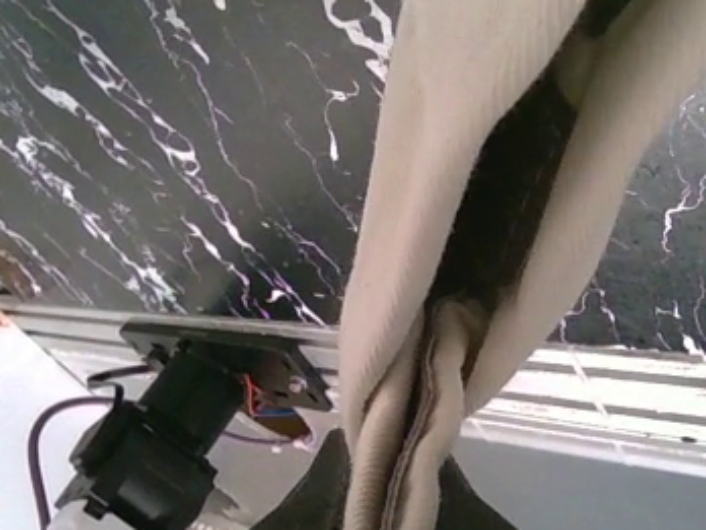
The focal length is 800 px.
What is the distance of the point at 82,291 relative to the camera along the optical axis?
65.6cm

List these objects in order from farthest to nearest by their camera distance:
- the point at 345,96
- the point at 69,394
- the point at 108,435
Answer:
1. the point at 69,394
2. the point at 108,435
3. the point at 345,96

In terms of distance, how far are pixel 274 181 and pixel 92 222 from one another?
199 millimetres

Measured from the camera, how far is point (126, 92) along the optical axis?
1.349 ft

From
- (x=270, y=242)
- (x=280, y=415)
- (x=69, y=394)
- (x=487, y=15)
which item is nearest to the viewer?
(x=487, y=15)

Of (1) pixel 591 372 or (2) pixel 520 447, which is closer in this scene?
(1) pixel 591 372

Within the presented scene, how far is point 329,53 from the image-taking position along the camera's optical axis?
0.32 metres

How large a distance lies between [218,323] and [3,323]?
0.35 meters

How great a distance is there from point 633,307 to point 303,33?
0.17m

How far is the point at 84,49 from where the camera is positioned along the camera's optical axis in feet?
1.32

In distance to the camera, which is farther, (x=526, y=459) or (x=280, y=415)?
(x=280, y=415)

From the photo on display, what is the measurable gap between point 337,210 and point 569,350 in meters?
0.13

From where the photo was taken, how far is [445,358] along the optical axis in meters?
0.10

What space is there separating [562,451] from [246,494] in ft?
1.64

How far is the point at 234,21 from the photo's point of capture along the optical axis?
13.11 inches

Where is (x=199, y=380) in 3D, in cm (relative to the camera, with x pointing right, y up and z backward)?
(-10.9, -8.3, -57.0)

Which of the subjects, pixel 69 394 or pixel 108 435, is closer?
pixel 108 435

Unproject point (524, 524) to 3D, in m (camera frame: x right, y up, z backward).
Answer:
(0.123, -0.186, -0.551)

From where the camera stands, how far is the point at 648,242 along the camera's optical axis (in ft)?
0.98

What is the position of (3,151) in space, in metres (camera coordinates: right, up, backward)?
(-0.225, 0.072, -0.536)

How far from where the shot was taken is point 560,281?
97 mm

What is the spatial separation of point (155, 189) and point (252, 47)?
0.516ft

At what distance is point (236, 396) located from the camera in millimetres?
587
